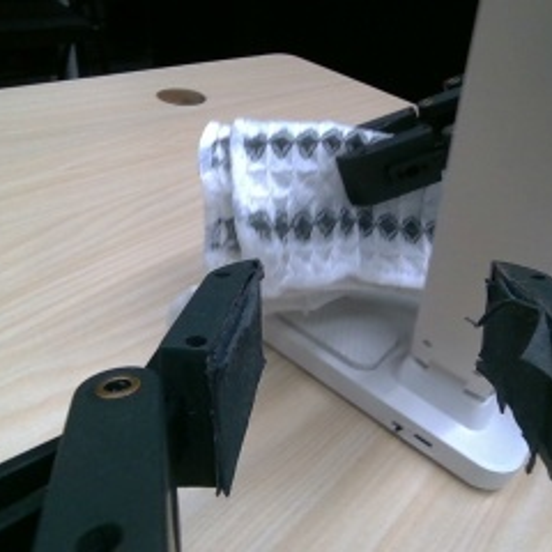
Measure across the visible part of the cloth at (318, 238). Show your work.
Real span ≈ 8.1 cm
Opposite edges: (318, 123), (318, 304)
Span in the image = 304 - 123 = 181 px
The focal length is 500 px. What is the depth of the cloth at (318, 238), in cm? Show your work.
Depth = focal length × real span / span in the image = 500 × 8.1 / 181 = 22.4 cm
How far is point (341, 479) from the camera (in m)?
0.206
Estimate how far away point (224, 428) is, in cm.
7.6
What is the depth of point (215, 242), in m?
0.222
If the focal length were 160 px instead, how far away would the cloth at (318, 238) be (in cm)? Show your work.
Depth = focal length × real span / span in the image = 160 × 8.1 / 181 = 7.2 cm
